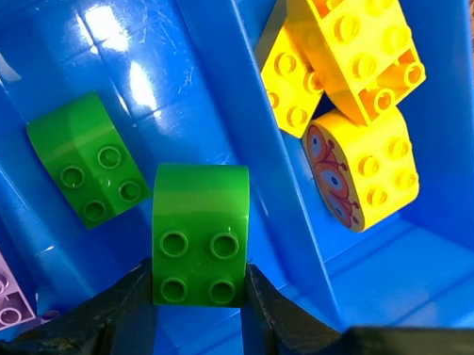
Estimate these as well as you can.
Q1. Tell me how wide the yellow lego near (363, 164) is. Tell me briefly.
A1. roughly 0.047 m

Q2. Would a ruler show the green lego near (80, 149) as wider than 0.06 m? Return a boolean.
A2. False

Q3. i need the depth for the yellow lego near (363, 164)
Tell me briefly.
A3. I'd estimate 0.164 m.

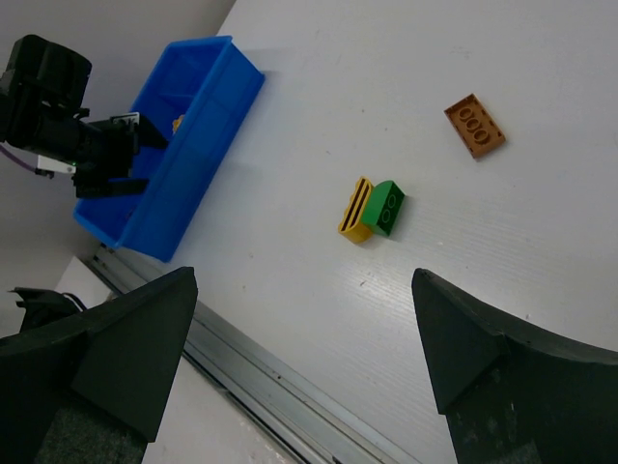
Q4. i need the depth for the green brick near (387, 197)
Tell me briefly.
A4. I'd estimate 0.362 m.

